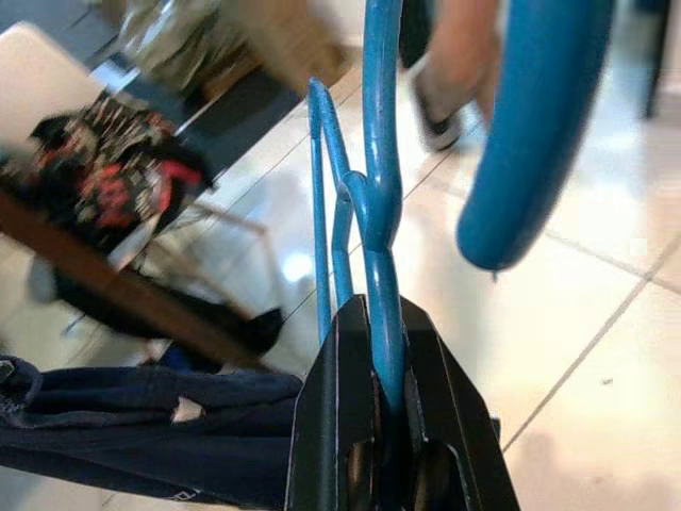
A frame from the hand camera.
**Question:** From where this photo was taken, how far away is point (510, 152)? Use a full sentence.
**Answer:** From where the picture was taken, point (510, 152) is about 0.065 m away.

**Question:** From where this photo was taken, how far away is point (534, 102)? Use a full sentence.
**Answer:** From where the picture was taken, point (534, 102) is about 0.064 m away.

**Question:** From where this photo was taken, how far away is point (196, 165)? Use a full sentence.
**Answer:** From where the picture was taken, point (196, 165) is about 0.954 m away.

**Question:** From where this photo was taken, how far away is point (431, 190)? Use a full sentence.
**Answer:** From where the picture was taken, point (431, 190) is about 1.044 m away.

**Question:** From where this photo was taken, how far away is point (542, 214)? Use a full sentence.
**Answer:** From where the picture was taken, point (542, 214) is about 0.068 m away.

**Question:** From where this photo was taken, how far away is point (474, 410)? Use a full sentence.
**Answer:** From where the picture was taken, point (474, 410) is about 0.069 m away.

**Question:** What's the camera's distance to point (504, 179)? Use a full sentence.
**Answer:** Looking through the camera, point (504, 179) is about 0.065 m away.

